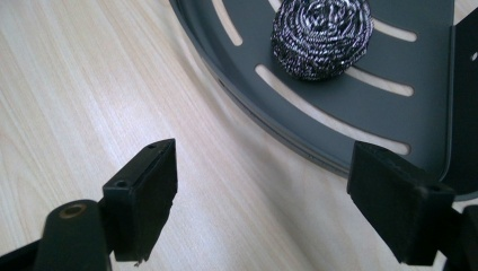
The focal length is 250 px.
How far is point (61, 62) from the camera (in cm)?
19.8
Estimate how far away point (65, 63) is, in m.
0.197
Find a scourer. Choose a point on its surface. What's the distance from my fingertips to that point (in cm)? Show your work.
Where the fingertips would meet: at (258, 149), depth ≈ 11.2 cm
Scourer: at (324, 38), depth ≈ 13.8 cm
Ahead = object depth - fingertip depth = 13.8 - 11.2 = 2.6 cm
Right of the fingertips ≈ 3.9 cm
Down from the fingertips ≈ -6.1 cm
Total distance = √(ahead² + right² + down²) = √(2.6² + 3.9² + (-6.1)²) = 7.7 cm
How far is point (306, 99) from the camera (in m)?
0.173
